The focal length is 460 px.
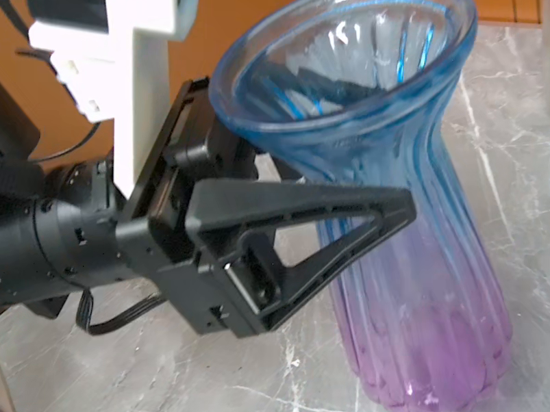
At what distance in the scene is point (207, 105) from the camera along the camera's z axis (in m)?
0.213

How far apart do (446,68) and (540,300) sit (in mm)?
254

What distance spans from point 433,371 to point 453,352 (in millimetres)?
15

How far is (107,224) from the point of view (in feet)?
0.685

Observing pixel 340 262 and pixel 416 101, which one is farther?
pixel 340 262

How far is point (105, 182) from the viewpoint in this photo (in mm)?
213

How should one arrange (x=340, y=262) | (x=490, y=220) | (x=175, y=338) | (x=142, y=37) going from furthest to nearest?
1. (x=175, y=338)
2. (x=490, y=220)
3. (x=340, y=262)
4. (x=142, y=37)

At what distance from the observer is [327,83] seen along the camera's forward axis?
0.211m

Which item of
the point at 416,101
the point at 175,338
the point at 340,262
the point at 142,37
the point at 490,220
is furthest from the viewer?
the point at 175,338

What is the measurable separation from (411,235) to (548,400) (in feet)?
0.568

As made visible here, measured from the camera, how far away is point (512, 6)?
24.23 inches

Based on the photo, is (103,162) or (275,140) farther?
(103,162)

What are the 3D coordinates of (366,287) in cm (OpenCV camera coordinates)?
(4.6, 3.8, 22.4)

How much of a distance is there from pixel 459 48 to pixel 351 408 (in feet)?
0.902

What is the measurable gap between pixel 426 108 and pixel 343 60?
7.0 centimetres

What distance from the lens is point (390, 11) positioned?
0.192 meters

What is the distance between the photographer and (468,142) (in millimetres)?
472

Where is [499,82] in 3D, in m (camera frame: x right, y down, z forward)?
(0.276, -0.143, 0.519)

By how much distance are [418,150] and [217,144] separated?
0.264ft

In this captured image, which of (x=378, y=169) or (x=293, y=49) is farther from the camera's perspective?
(x=293, y=49)

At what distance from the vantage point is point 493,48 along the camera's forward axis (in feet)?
1.880

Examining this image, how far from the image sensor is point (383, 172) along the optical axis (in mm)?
174

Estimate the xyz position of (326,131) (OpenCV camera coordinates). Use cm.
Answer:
(1.8, -2.3, 15.1)
